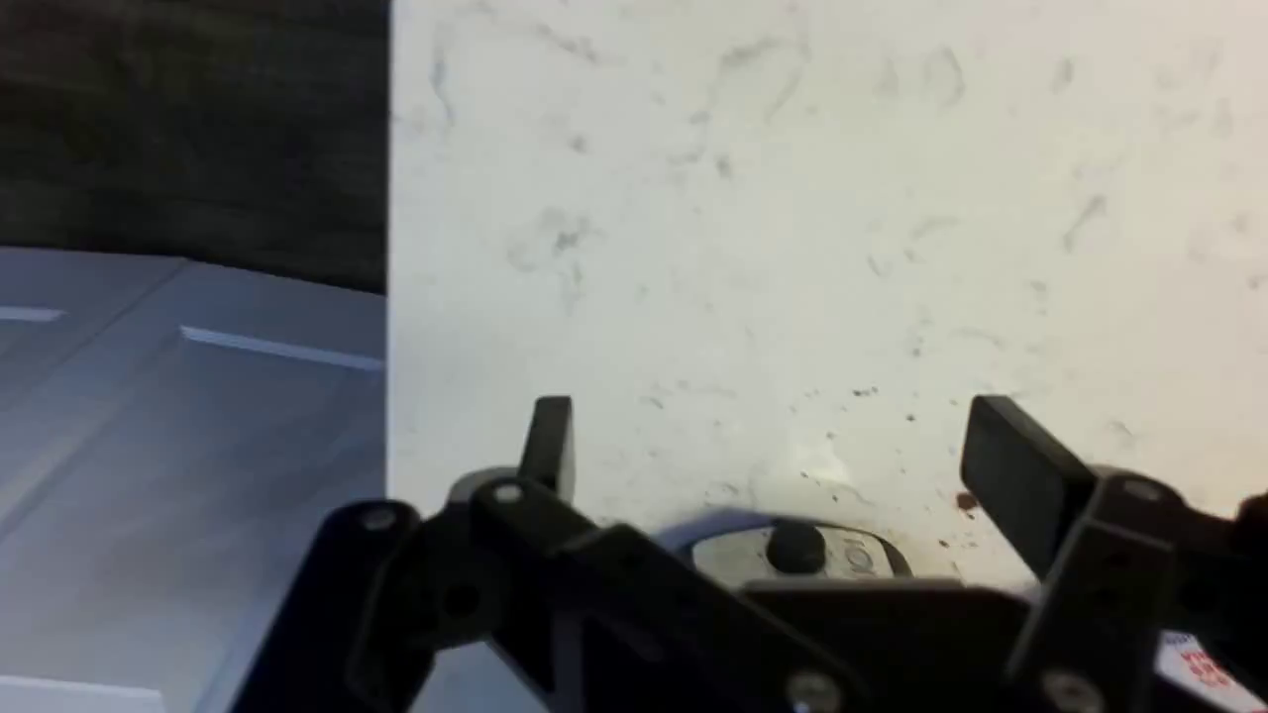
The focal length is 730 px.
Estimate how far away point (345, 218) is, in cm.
126.1
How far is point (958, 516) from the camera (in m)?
0.411
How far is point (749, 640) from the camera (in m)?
0.075
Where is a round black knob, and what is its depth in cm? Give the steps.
Pixel: (794, 548)
Endpoints: (767, 547), (825, 547)
Size in the image = 825 − 767 = 58 px
Physical size ≈ 2.8 cm
Distance = focal length × physical size ÷ size in the image = 730 × 2.8 ÷ 58 = 35.2 cm
